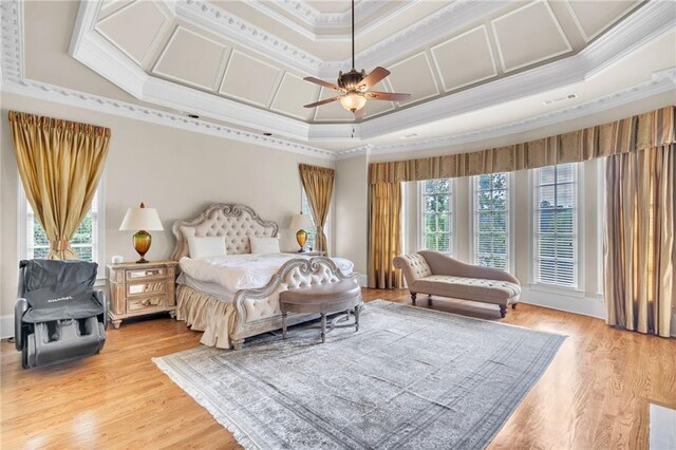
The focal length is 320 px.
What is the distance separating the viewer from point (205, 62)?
4359 millimetres

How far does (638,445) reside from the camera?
1.97 meters

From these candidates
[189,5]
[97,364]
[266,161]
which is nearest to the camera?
[97,364]

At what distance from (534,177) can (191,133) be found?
5782 millimetres

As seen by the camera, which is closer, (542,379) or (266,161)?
(542,379)

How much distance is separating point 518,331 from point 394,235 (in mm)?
3143

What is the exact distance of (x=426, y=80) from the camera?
16.0 feet

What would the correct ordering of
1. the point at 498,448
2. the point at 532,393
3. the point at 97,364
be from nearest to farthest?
1. the point at 498,448
2. the point at 532,393
3. the point at 97,364

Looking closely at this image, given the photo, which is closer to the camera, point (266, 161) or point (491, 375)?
point (491, 375)

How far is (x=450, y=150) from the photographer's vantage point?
622 centimetres

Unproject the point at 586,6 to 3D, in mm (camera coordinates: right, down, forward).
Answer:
(2581, -2263, 3281)

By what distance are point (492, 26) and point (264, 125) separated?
12.2ft

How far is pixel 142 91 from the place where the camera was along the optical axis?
14.0 feet

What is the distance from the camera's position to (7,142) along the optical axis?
3.72 meters

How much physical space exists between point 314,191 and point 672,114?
5.52 meters

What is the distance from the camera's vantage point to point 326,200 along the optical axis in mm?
7230

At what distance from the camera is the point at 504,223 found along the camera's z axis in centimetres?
570

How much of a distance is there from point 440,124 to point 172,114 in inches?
170

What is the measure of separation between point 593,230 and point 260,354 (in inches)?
197

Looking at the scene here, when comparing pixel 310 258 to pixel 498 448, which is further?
pixel 310 258

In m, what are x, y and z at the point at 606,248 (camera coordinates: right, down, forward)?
(3.71, 0.33, 4.37)

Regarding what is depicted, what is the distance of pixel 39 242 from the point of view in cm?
395

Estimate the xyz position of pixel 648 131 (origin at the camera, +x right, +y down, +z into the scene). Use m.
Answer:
(3.81, -1.15, 3.89)
